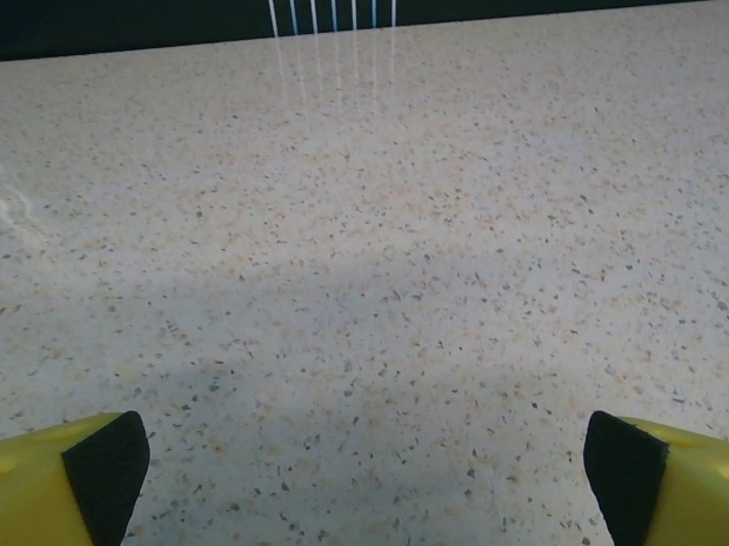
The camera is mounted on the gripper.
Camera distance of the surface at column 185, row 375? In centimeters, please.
18.4 cm
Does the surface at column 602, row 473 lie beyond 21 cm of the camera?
No
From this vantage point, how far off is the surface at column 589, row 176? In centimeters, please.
26.5 cm
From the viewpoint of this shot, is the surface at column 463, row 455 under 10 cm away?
No
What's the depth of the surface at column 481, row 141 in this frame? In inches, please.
11.5 in
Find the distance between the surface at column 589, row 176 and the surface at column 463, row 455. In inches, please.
7.3 in
